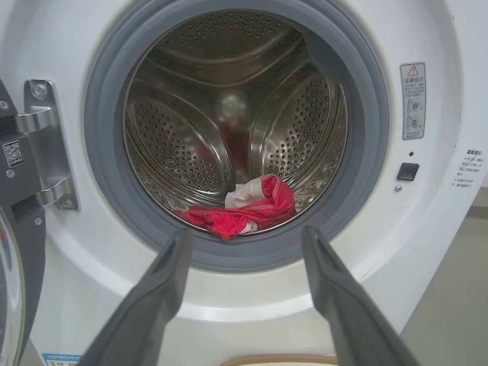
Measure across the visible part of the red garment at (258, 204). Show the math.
Real size ≈ 16.1 cm
Endpoints: (202, 227), (291, 191)
Size in pixels = √((291 - 202)² + (227 - 191)²) = 96 px
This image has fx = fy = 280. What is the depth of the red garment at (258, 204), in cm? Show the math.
Distance from the camera = focal length · real size / size in pixels = 280 · 16.1 / 96 = 47.0 cm
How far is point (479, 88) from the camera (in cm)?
28.5
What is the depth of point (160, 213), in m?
0.416
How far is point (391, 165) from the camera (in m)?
0.347
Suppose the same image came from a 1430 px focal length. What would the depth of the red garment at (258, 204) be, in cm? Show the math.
Distance from the camera = focal length · real size / size in pixels = 1430 · 16.1 / 96 = 239.8 cm
